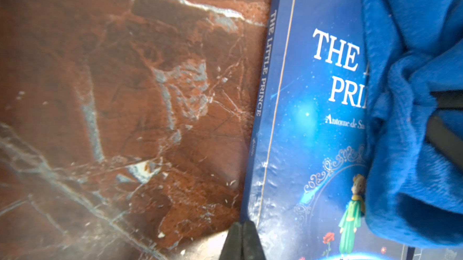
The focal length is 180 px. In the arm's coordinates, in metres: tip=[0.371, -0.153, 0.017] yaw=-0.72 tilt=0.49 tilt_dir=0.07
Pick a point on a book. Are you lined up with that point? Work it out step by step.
Book: at (305, 181)
Going straight down, the gripper lands at: (237, 220)
Offset right in the image ~ 0.044 m
Offset up in the image ~ 0.018 m
Image right, in the arm's axes = (cos(yaw), sin(yaw)) = (cos(-0.72), sin(-0.72)) = (0.752, -0.659)
Image up, in the arm's axes = (-sin(yaw), cos(yaw)) = (0.659, 0.752)
Move = offset right * image right + offset up * image up = 0.044 * (0.752, -0.659) + 0.018 * (0.659, 0.752) = (0.045, -0.015) m
Target = tip + move = (0.371, -0.153) + (0.045, -0.015) = (0.416, -0.168) m
Distance to move = sqrt(0.045**2 + (-0.015)**2) = 0.047 m
Lined up (within 0.02 m)? 0.047 >= 0.02, so no
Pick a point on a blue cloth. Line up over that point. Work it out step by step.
Blue cloth: at (430, 15)
Going straight down, the gripper lands at: (237, 220)
Offset right in the image ~ 0.101 m
Offset up in the image ~ 0.106 m
Image right, in the arm's axes = (cos(yaw), sin(yaw)) = (cos(-0.72), sin(-0.72)) = (0.752, -0.659)
Image up, in the arm's axes = (-sin(yaw), cos(yaw)) = (0.659, 0.752)
Move = offset right * image right + offset up * image up = 0.101 * (0.752, -0.659) + 0.106 * (0.659, 0.752) = (0.146, 0.013) m
Target = tip + move = (0.371, -0.153) + (0.146, 0.013) = (0.517, -0.140) m
Distance to move = sqrt(0.146**2 + 0.013**2) = 0.147 m
Lined up to begin with (within 0.02 m)? 0.147 >= 0.02, so no
